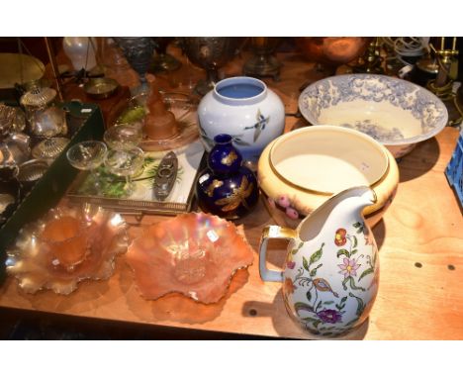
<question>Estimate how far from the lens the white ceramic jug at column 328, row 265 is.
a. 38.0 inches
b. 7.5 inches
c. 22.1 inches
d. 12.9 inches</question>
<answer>a. 38.0 inches</answer>
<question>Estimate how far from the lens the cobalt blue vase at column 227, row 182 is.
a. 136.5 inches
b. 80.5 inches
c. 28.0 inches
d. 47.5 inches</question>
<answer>d. 47.5 inches</answer>
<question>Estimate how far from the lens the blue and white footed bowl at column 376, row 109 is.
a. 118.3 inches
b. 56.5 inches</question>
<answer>b. 56.5 inches</answer>
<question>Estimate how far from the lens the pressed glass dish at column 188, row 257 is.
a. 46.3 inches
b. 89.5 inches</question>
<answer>a. 46.3 inches</answer>
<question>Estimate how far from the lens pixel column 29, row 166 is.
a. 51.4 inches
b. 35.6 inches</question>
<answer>a. 51.4 inches</answer>
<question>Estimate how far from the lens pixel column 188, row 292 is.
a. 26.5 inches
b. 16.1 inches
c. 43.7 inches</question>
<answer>c. 43.7 inches</answer>
